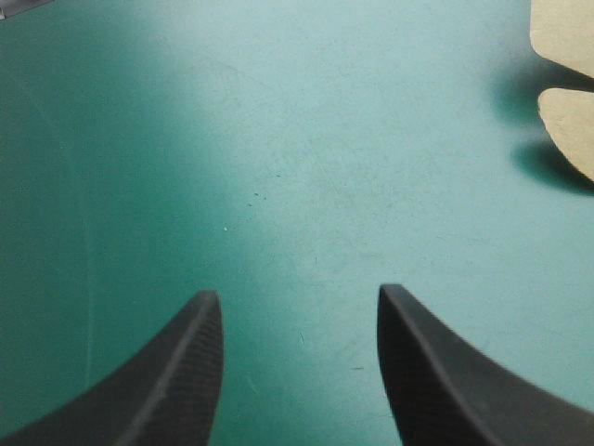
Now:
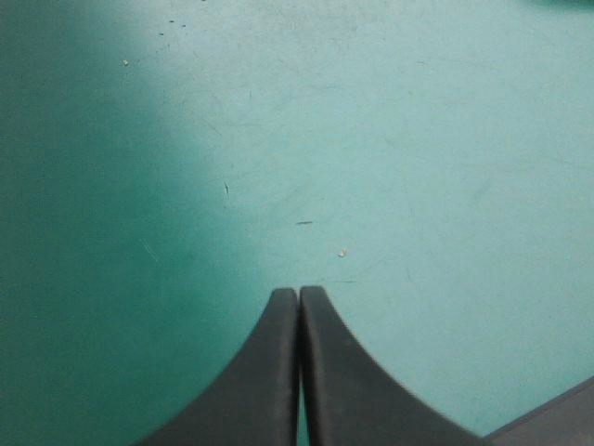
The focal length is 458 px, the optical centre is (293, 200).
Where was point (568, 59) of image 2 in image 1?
[549, 242]
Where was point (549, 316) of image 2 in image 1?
out of view
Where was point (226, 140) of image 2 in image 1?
[301, 297]
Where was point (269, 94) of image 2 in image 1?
[330, 260]
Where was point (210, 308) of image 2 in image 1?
[295, 431]
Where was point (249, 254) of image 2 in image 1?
[320, 391]
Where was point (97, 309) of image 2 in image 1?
[220, 428]
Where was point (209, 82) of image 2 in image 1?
[286, 247]
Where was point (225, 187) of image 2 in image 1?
[301, 336]
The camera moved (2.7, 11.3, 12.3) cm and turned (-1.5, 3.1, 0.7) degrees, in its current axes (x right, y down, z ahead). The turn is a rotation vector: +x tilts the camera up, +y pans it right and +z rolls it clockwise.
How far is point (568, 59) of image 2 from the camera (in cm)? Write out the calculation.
Same point in image 1: (549, 242)
Lens distortion: small
With the camera's turn undone = (549, 242) rotated by (1.5, -3.1, -0.7) degrees = (517, 226)
Disparity in y = 226 − 59 = 167 px
Pixels from centre = 226 − 200 = 26 px
Depth = (focal length × move down − pixels from centre × move ahead) / disparity = (458 × 11.3 − 26 × 12.3) / 167 = (5175.4 − 319.8) / 167 = 4855.6 / 167 = 29.1 cm
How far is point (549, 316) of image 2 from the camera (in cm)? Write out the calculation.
Same point in image 1: out of view, so can't triangulate
Depth ≈ 22.3 cm
